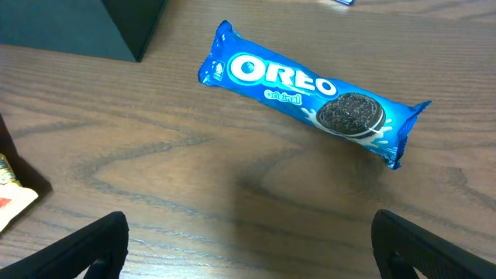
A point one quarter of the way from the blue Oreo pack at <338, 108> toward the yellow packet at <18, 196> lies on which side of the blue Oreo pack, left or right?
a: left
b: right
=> a
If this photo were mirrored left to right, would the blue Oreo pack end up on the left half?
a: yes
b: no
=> a
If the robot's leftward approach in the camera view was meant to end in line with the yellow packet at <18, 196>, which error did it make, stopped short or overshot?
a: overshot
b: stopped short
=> b
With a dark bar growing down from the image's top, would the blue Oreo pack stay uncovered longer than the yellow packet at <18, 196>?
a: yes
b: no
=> b
